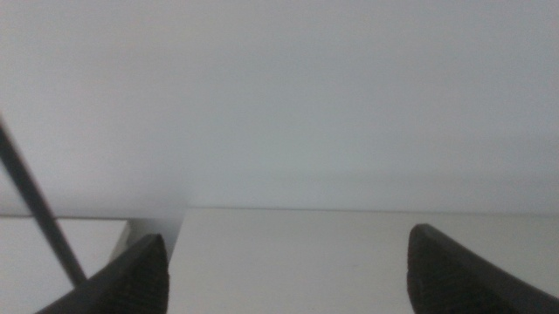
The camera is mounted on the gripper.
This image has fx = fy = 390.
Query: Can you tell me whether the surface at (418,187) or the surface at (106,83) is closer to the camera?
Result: The surface at (106,83).
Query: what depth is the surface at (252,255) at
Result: 655 mm.
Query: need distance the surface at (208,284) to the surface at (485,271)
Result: 575 mm.
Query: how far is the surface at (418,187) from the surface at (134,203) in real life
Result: 515 mm.
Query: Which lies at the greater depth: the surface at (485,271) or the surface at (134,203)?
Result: The surface at (134,203).
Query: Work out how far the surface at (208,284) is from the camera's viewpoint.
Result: 612 mm.
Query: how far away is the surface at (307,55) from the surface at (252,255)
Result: 333 mm.
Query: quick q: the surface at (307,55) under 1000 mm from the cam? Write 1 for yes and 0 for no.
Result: 1
